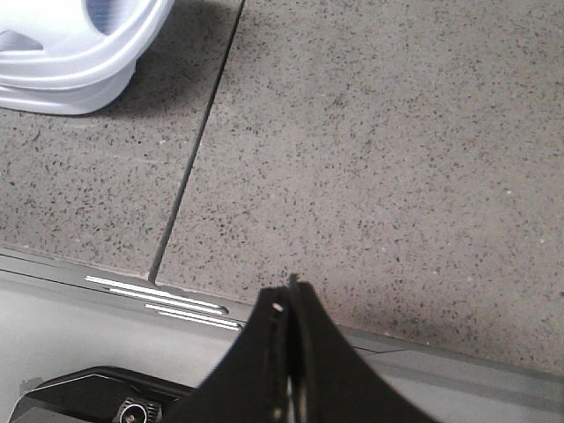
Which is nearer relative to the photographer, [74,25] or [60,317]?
[74,25]

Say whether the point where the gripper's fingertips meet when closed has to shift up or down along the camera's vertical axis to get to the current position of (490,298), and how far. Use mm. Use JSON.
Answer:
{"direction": "down", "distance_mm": 23}

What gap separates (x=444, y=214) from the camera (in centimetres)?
26.8

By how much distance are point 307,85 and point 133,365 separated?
97.4 centimetres

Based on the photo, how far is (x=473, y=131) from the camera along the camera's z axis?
0.950ft

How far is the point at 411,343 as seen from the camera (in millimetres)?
243

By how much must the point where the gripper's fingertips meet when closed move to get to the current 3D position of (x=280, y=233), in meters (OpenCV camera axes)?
(-0.002, -0.012, 0.146)

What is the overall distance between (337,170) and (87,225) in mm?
157

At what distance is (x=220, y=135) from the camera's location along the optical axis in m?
0.29

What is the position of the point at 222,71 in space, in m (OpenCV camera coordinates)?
(-0.040, -0.092, 0.308)

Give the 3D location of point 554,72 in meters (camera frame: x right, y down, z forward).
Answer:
(0.194, -0.090, 0.307)

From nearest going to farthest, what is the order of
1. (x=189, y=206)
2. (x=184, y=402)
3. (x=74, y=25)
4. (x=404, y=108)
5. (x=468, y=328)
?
(x=184, y=402) < (x=74, y=25) < (x=468, y=328) < (x=189, y=206) < (x=404, y=108)

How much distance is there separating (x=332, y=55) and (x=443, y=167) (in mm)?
111

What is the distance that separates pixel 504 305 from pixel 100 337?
104.8 cm

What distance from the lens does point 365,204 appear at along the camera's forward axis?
0.887 feet

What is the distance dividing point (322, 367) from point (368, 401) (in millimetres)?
12

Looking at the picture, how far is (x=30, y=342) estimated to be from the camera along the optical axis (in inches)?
42.24

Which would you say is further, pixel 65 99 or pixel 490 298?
pixel 65 99

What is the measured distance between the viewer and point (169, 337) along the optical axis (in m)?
1.08

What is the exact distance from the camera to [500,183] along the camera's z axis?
27.6cm

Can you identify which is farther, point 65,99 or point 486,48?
point 486,48

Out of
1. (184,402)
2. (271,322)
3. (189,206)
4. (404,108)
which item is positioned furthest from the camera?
(404,108)

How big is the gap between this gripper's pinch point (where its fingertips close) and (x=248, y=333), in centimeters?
3.0

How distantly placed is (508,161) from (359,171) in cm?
9.6

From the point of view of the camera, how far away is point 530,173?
0.28 metres

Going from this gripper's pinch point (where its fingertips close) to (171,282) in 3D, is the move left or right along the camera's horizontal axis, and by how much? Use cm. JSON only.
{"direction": "left", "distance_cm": 6.5}

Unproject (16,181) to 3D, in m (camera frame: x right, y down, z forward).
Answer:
(-0.164, -0.012, 0.273)
